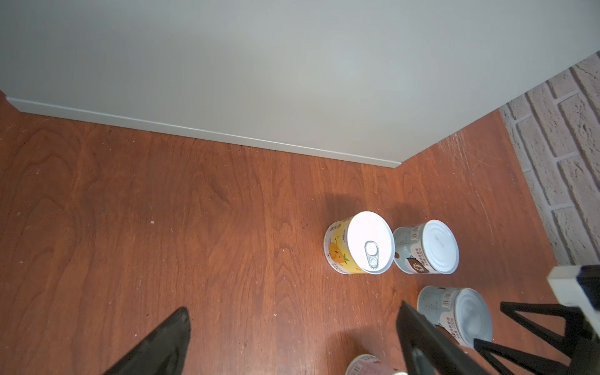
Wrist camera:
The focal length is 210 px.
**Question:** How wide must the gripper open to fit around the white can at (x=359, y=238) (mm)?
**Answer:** Close to 95 millimeters.

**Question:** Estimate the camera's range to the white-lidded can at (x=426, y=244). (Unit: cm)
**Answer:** 30.6 centimeters from the camera.

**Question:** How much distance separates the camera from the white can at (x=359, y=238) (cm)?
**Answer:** Approximately 27.0 centimeters.

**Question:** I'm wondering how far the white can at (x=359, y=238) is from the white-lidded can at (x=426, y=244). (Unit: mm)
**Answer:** Somewhere around 115 millimeters.

